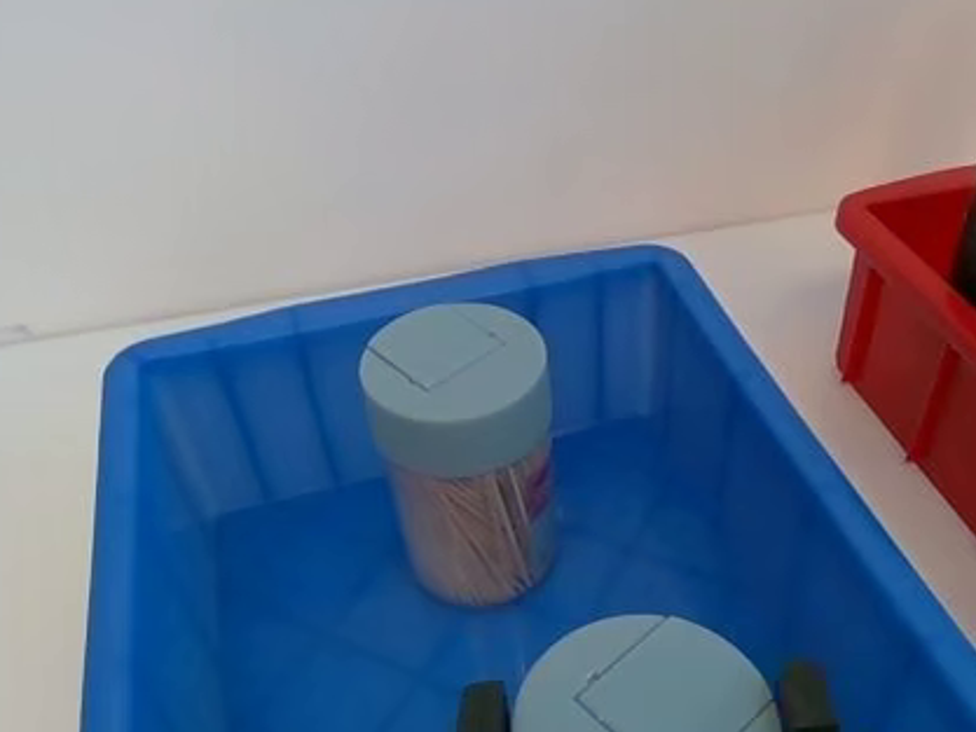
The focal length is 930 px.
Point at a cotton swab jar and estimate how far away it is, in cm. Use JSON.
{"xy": [452, 373], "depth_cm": 22.7}
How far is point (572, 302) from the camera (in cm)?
29.7
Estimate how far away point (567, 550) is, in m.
0.289
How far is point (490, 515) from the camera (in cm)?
24.0
